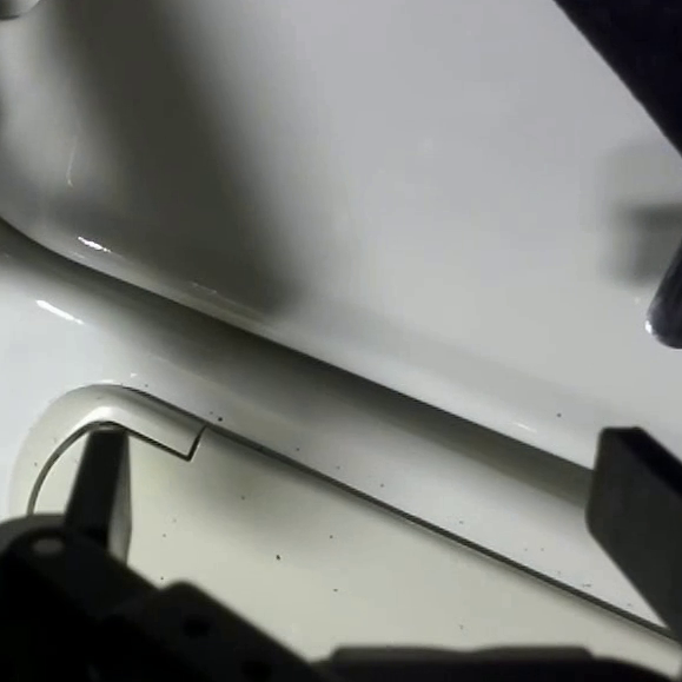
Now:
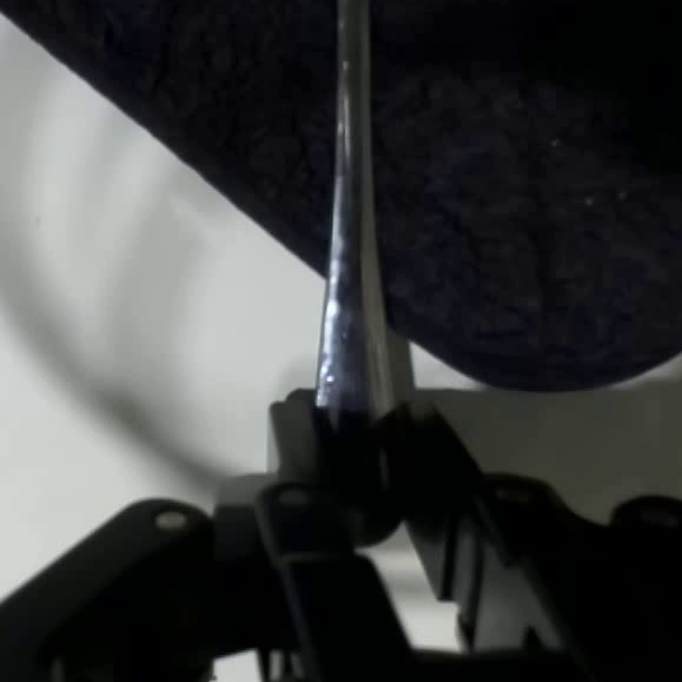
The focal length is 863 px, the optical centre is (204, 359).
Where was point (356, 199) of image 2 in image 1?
out of view
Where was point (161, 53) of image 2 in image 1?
[646, 31]
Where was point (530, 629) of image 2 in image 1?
on the gripper
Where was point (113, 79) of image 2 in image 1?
[608, 43]
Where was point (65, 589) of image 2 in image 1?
on the gripper
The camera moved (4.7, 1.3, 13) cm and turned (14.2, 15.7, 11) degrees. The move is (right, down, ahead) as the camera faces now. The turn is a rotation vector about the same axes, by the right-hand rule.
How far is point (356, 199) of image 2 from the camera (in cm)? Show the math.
Same point in image 1: out of view, so can't triangulate
Depth: about 15.5 cm
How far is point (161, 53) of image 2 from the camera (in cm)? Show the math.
Same point in image 1: (646, 31)
Lens distortion: small
Corrected for the turn = (646, 31) rotated by (-14.2, -15.7, -11) degrees = (321, 230)
Shift in y = 230 - 53 = 177 px
Pixels from centre = 230 - 359 = -129 px
Depth = (focal length * move down - pixels from centre * move ahead) / shift = (863 * 1.3 - (-129) * 13) / 177 = (1121.9 - (-1677)) / 177 = 2798.9 / 177 = 15.8 cm
